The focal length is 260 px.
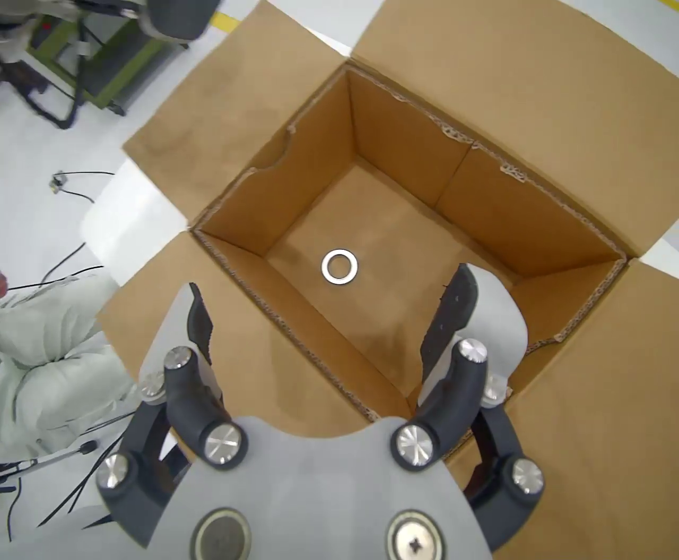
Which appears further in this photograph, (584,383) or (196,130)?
(196,130)

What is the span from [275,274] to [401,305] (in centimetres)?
18.0

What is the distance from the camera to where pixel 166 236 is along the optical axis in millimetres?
425

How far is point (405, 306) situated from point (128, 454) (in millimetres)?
322

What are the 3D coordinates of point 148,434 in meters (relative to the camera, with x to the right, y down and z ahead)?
(-0.053, 0.048, 0.070)

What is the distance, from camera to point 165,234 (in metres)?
0.426

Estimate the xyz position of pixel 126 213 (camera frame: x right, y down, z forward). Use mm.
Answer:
(-370, -100, 445)

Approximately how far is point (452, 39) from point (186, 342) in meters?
0.295

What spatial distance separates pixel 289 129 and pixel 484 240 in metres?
0.265

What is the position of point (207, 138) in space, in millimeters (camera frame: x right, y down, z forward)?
(-126, -133, 252)

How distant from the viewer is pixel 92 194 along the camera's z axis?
4.077 feet

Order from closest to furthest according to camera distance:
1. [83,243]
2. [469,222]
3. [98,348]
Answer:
[469,222] < [98,348] < [83,243]

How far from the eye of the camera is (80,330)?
1.910 feet

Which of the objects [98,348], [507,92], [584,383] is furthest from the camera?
[98,348]

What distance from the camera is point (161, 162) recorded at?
0.841 ft

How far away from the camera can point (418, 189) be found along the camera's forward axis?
335 millimetres

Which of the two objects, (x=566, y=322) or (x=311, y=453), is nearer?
(x=311, y=453)

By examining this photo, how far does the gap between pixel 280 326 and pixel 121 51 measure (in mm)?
1793

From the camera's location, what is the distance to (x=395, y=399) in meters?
0.284

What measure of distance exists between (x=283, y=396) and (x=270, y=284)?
12.9cm

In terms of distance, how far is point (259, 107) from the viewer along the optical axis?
9.78 inches

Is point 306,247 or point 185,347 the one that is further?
point 306,247

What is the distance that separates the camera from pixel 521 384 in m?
0.176
